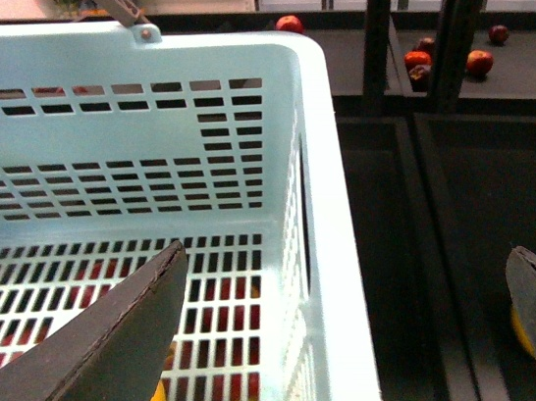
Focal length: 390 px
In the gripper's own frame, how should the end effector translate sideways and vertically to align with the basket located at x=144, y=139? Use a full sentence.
It's 142 mm to the left and 62 mm down in the gripper's frame.
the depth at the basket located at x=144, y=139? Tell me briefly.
The basket sits about 306 mm away.
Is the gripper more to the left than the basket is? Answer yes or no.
no
